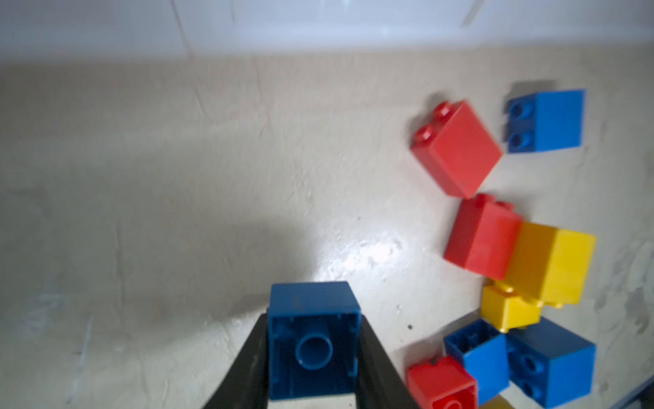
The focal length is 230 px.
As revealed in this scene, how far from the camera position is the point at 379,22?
0.271 ft

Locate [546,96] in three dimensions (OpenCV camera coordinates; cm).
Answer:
(13.3, -5.5, 13.2)

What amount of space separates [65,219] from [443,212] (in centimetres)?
19.1

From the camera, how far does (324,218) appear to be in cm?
12.4

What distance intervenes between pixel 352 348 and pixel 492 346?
0.118 m

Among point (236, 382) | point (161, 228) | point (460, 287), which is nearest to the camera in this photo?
point (236, 382)

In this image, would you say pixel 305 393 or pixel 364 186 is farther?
pixel 364 186

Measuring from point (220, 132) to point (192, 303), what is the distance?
0.079 meters

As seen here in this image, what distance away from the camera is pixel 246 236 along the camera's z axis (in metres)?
0.115

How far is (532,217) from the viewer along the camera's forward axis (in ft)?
0.529

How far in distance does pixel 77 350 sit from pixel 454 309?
0.676ft

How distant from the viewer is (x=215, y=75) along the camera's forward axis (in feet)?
0.343

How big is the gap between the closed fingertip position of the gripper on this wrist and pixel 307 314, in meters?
0.021

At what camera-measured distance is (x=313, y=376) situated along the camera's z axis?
0.084m

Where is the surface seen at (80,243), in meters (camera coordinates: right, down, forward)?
(-0.102, 0.019, 0.099)

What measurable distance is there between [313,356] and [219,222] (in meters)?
0.069

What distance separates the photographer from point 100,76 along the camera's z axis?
3.72 inches

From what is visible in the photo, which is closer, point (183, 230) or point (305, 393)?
point (305, 393)

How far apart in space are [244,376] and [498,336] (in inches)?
6.28

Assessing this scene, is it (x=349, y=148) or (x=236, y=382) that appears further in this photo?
(x=349, y=148)

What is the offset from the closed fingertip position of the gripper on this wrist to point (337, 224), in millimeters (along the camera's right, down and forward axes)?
(13, -37, 32)

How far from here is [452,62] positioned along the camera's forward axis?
133 mm

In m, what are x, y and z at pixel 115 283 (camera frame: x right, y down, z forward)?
(-0.091, 0.036, 0.104)

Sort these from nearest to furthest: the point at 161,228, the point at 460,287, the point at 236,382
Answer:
the point at 236,382
the point at 161,228
the point at 460,287

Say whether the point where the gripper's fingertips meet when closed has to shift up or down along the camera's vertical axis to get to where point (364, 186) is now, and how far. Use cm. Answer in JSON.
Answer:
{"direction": "up", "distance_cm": 5.7}

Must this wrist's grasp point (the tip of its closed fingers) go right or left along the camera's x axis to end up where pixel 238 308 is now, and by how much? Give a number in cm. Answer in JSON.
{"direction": "left", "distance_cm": 3.9}

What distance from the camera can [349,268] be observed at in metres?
0.131
